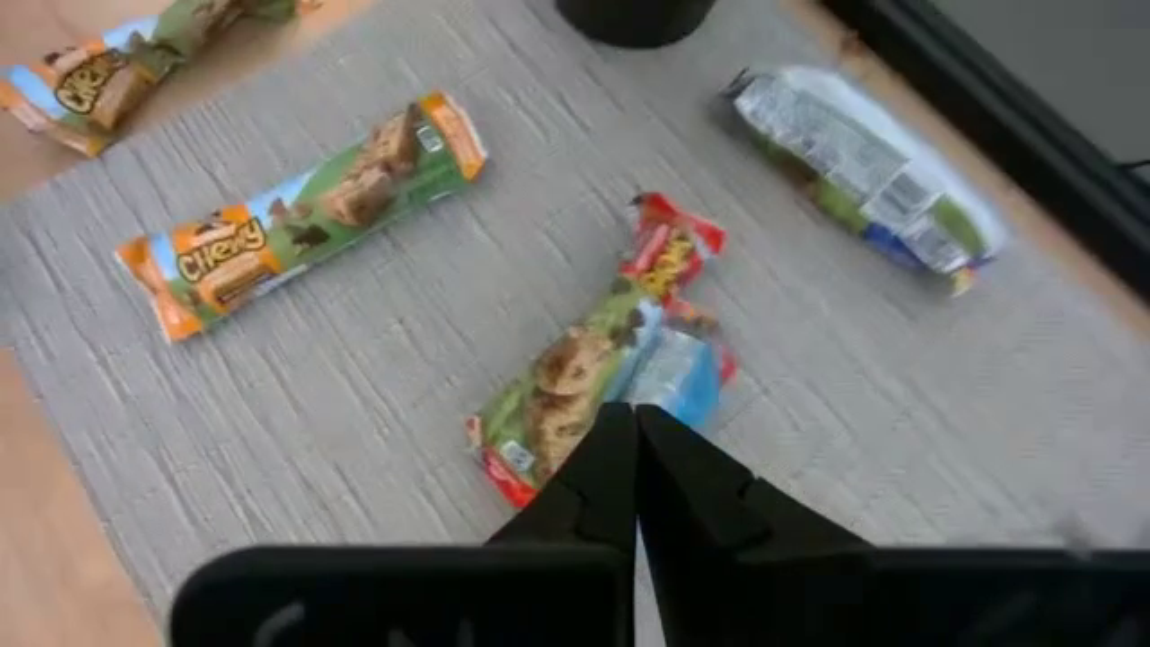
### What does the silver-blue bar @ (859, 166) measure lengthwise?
It's about 12.6 centimetres long.

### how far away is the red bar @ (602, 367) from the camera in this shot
The red bar @ (602, 367) sits about 20.2 centimetres away.

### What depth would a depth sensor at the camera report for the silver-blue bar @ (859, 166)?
Approximately 23.5 centimetres.

